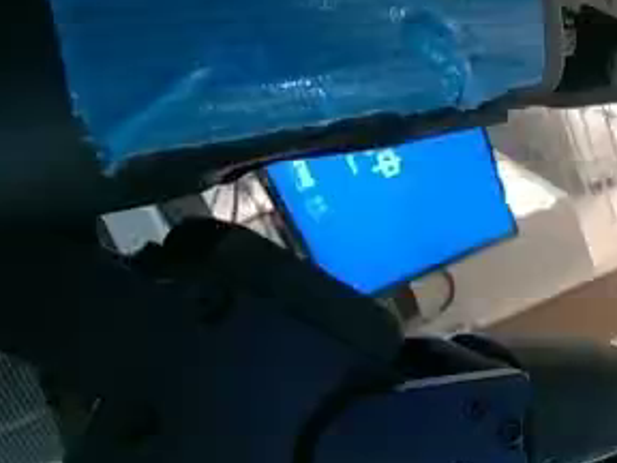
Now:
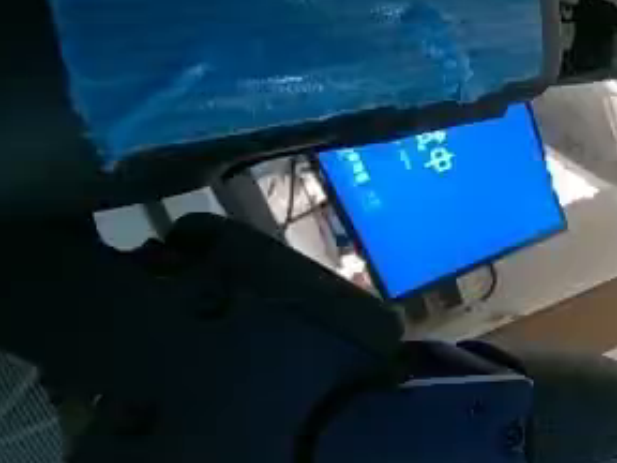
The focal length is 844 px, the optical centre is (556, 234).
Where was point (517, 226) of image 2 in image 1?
[468, 233]
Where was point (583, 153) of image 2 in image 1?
[541, 162]
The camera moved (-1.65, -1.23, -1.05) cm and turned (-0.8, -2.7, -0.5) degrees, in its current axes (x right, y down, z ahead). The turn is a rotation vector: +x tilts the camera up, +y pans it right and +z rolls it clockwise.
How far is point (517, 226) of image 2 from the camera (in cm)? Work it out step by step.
Same point in image 1: (468, 233)
Lens distortion: small
Without the rotation = (468, 233) rotated by (0.8, 2.7, 0.5) degrees = (508, 221)
Shift in x = 508 - 517 = -9 px, too small to triangulate
Estimated depth ≈ 143.1 cm
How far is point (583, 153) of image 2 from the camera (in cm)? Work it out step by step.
Same point in image 1: (541, 162)
Lens distortion: small
Without the rotation = (541, 162) rotated by (0.8, 2.7, 0.5) degrees = (581, 150)
Shift in y = 150 - 153 = -3 px, too small to triangulate
Estimated depth ≈ 511.1 cm
